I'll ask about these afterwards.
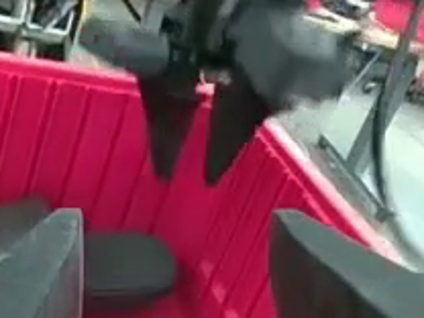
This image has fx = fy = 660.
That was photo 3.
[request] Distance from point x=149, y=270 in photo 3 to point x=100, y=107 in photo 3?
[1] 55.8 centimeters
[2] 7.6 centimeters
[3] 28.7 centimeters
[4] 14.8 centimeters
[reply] [4] 14.8 centimeters
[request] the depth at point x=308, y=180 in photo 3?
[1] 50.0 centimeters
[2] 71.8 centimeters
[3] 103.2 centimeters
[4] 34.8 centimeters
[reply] [1] 50.0 centimeters
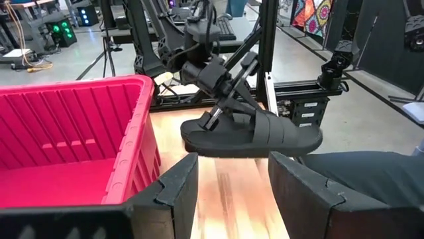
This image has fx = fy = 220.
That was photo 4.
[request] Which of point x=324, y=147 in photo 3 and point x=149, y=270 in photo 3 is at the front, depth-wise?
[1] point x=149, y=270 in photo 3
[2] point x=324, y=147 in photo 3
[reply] [1] point x=149, y=270 in photo 3
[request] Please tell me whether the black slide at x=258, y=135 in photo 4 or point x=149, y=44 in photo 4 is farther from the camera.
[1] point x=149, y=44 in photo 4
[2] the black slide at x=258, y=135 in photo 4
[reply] [1] point x=149, y=44 in photo 4
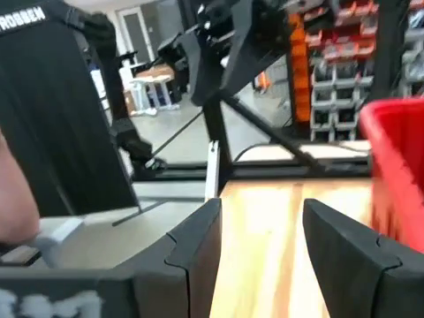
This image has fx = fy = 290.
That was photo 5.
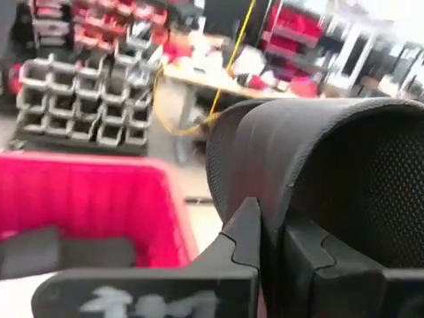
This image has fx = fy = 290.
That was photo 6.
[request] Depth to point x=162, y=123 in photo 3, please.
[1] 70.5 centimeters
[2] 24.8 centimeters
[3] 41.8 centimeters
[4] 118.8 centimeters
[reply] [3] 41.8 centimeters
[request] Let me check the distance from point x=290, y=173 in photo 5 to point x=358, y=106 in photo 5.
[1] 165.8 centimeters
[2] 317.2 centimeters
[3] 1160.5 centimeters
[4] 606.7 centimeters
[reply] [1] 165.8 centimeters
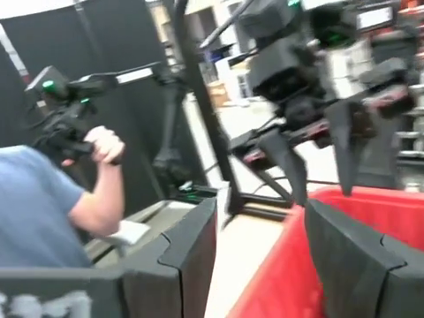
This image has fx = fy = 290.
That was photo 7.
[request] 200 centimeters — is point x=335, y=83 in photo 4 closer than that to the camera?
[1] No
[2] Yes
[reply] [2] Yes
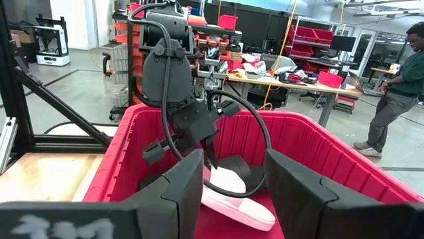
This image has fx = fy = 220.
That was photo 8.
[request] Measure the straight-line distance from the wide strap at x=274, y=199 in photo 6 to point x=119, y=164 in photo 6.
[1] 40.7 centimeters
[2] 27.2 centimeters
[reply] [1] 40.7 centimeters
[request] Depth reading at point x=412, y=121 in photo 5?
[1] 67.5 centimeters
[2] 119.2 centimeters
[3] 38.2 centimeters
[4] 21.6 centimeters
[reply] [3] 38.2 centimeters
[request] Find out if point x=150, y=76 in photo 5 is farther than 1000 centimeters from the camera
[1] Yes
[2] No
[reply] [2] No
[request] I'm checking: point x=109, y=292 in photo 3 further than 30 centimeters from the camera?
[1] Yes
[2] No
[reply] [1] Yes
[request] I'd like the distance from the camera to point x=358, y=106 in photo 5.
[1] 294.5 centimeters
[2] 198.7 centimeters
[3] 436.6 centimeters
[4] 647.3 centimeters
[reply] [2] 198.7 centimeters
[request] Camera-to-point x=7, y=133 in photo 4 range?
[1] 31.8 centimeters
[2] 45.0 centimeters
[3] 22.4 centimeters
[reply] [2] 45.0 centimeters
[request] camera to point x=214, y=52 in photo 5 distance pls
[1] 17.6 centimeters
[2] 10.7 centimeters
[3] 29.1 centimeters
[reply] [3] 29.1 centimeters
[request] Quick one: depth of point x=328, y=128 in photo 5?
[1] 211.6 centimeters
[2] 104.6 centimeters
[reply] [1] 211.6 centimeters
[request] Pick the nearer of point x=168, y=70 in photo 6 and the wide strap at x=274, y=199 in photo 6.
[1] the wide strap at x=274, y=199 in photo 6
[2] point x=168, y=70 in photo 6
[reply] [1] the wide strap at x=274, y=199 in photo 6
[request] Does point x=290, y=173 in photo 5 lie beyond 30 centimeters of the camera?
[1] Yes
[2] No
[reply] [1] Yes
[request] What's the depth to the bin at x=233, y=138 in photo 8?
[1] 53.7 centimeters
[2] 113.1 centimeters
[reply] [1] 53.7 centimeters
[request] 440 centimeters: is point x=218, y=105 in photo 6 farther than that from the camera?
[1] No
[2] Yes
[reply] [1] No
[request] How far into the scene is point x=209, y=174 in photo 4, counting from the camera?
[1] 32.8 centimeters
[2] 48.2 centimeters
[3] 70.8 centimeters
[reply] [2] 48.2 centimeters
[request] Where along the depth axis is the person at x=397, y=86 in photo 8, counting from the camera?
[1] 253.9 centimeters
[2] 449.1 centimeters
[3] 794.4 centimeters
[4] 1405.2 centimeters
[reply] [1] 253.9 centimeters
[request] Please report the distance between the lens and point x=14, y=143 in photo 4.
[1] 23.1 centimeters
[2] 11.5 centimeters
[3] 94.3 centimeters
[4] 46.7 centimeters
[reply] [4] 46.7 centimeters
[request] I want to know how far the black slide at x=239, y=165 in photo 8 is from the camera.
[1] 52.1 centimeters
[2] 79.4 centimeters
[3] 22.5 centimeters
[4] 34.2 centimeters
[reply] [1] 52.1 centimeters
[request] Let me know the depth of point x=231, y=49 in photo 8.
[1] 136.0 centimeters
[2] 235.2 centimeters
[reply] [2] 235.2 centimeters
